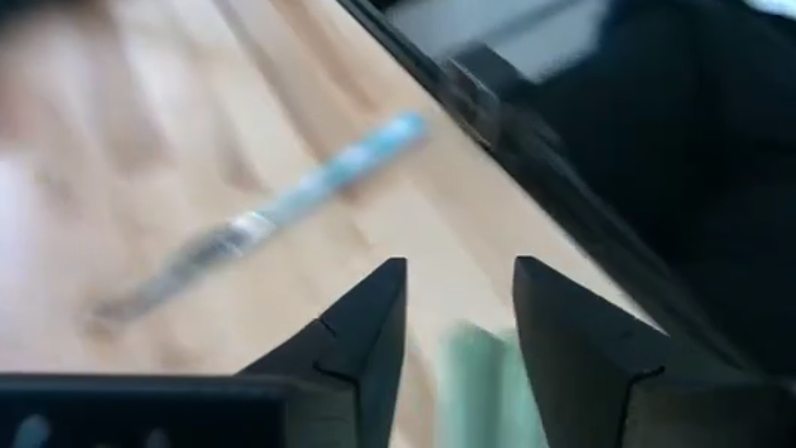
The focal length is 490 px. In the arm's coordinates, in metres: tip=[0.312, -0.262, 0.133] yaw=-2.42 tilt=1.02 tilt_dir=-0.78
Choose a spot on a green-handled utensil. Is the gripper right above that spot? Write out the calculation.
Green-handled utensil: at (480, 387)
Going straight down, the gripper lands at: (479, 426)
Offset right in the picture: about 0.002 m
Offset up in the picture: about 0.017 m
Picture right, in the arm's axes = (cos(yaw), sin(yaw)) = (cos(-2.42), sin(-2.42)) = (-0.751, -0.661)
Picture up, in the arm's axes = (-sin(yaw), cos(yaw)) = (0.661, -0.751)
Move = offset right * picture right + offset up * picture up = 0.002 * (-0.751, -0.661) + 0.017 * (0.661, -0.751) = (0.010, -0.014) m
Goal = tip + move = (0.312, -0.262) + (0.010, -0.014) = (0.322, -0.276) m
Length of the move = sqrt(0.010^2 + (-0.014)^2) = 0.017 m
Lined up (within 0.02 m)? 0.017 < 0.02, so yes
